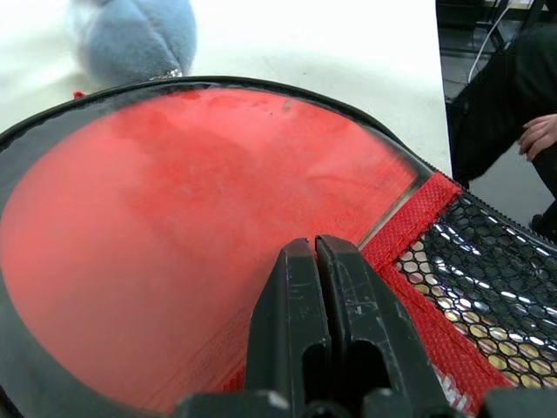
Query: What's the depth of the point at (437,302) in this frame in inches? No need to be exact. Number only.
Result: 4
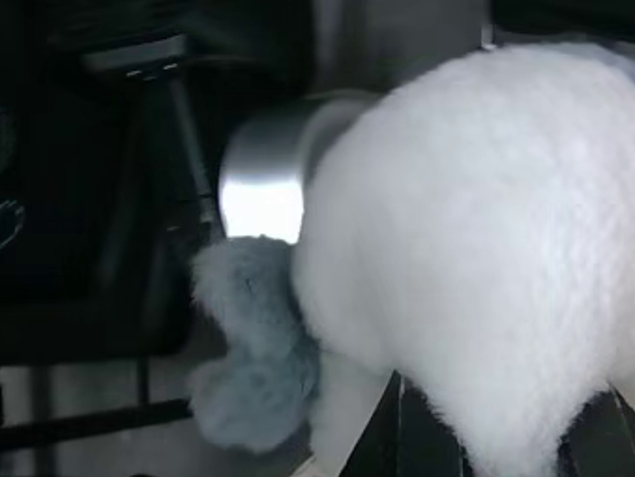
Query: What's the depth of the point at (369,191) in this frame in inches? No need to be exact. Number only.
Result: 3
